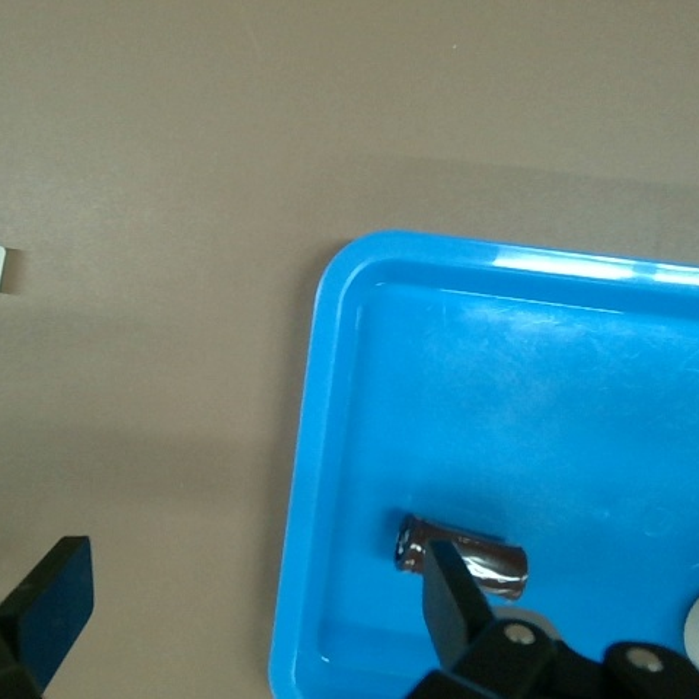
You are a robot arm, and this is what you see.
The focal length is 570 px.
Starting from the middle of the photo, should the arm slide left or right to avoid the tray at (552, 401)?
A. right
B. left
B
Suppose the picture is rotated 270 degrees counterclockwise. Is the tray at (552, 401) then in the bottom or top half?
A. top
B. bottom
B
